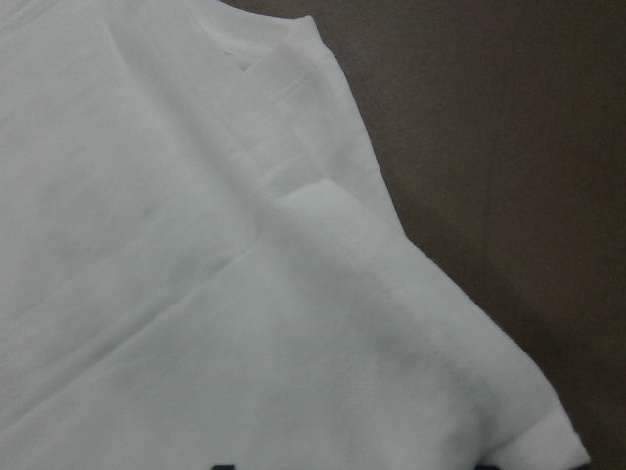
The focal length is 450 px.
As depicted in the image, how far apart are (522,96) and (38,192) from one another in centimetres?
23.2

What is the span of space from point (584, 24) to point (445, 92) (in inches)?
2.40

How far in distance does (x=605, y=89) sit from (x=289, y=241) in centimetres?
13.5

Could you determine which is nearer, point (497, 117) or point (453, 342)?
point (453, 342)

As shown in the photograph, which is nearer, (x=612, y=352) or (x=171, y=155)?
(x=612, y=352)

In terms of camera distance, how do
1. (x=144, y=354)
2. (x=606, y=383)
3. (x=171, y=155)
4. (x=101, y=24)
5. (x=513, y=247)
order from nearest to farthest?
(x=606, y=383) < (x=513, y=247) < (x=144, y=354) < (x=171, y=155) < (x=101, y=24)

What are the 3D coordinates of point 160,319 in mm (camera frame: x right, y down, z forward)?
(-65, 36, 190)

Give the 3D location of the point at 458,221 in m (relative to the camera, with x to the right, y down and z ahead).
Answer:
(0.054, -0.004, 0.169)

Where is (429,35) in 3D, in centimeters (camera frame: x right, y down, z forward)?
(5.1, -8.8, 20.1)

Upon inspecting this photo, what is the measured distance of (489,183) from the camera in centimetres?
17.1

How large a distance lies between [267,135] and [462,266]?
0.326 feet

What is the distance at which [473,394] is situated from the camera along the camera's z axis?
0.14m

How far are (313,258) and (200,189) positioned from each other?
0.210ft

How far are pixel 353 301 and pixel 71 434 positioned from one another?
12.8cm

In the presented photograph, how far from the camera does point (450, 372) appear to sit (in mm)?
144

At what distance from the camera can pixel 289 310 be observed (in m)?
0.18

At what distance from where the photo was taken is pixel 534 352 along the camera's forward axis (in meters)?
0.15

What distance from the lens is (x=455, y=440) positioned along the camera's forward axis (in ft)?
0.46

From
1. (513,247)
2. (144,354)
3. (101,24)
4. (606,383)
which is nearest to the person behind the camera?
(606,383)

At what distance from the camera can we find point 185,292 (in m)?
0.19

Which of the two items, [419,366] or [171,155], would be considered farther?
[171,155]

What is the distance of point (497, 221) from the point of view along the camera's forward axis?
165 mm

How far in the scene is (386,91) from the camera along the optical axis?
0.648 feet
